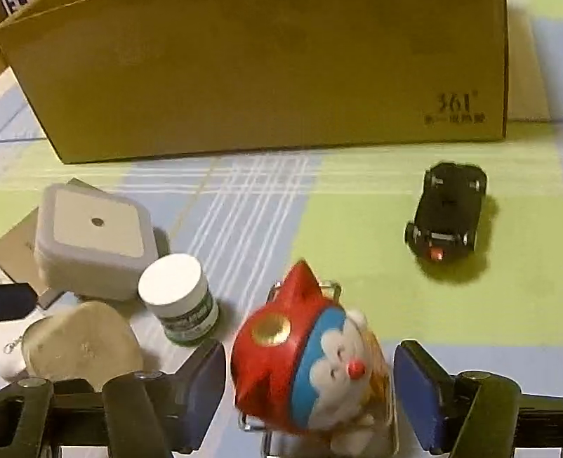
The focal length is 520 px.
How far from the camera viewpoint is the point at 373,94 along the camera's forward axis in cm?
29.7

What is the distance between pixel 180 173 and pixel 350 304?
16.9cm

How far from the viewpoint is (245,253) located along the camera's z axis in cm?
28.2

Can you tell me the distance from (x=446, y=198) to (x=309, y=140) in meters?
0.113

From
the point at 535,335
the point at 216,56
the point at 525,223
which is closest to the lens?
the point at 535,335

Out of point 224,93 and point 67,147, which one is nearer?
point 224,93

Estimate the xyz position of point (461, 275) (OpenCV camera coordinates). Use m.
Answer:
(0.085, 0.022, 0.237)

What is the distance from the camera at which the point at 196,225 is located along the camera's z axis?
0.310m

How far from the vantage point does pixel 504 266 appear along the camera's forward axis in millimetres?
234

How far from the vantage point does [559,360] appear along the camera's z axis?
0.626ft

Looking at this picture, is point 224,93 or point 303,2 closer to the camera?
point 303,2

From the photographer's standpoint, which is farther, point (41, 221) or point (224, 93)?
point (224, 93)

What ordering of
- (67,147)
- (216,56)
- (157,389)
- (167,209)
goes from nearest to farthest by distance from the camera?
(157,389) → (216,56) → (167,209) → (67,147)

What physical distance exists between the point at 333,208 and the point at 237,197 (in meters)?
0.062

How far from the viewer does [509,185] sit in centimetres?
27.3

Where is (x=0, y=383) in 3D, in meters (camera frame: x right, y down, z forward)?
(-0.154, 0.084, 0.249)

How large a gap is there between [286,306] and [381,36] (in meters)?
0.184

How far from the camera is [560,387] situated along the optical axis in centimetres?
18.2

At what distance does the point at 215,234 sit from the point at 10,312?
128mm

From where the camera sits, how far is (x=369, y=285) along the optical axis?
24.6cm

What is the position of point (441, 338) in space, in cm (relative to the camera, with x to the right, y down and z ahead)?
(6.9, 4.7, 21.5)

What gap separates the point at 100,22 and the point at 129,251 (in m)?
0.147

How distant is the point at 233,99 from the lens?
0.320 meters
